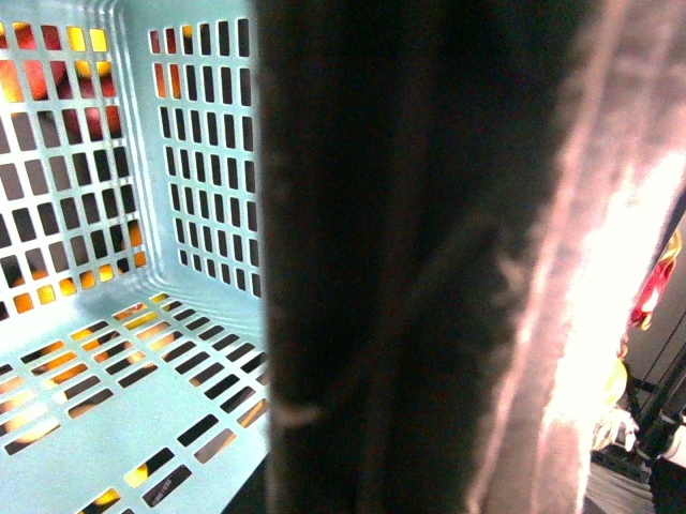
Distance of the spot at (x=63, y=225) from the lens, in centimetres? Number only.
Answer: 28.3
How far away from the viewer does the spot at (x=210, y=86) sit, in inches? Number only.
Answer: 10.5
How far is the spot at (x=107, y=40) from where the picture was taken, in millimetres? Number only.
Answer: 269
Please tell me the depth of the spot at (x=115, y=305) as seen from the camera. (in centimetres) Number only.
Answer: 32.0
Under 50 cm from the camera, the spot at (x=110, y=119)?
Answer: Yes
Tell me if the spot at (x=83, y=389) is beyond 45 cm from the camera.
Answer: No
